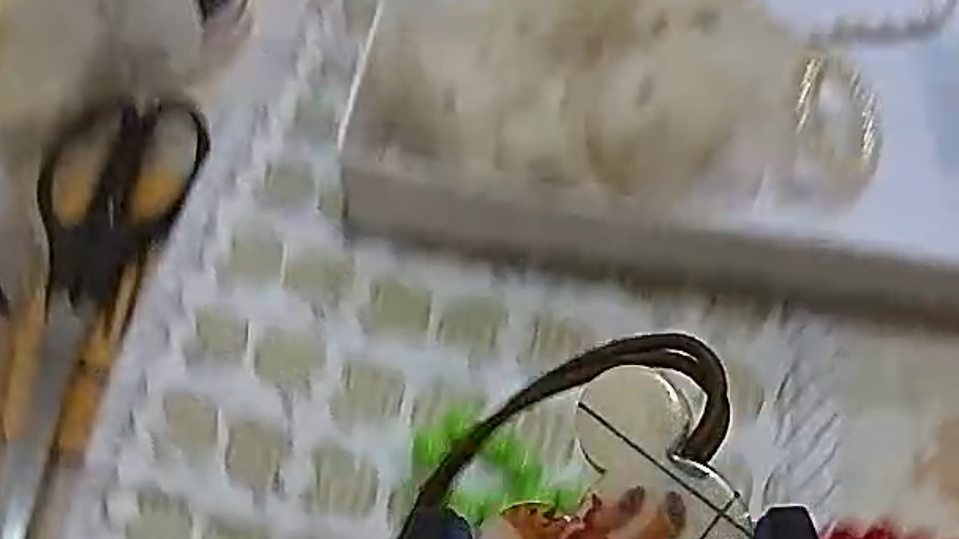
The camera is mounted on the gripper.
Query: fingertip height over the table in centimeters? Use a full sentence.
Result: To bring its tips level with the table, the hand must descend 9.9 cm.
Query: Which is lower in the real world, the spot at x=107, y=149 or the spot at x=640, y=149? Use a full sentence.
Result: The one that's lower is the spot at x=107, y=149.
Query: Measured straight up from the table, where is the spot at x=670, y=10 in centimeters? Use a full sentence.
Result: Relative to the table, the height of the spot at x=670, y=10 is 3.0 cm.
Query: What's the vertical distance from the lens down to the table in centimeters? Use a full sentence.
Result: The lens's height over the table is 22.9 cm.
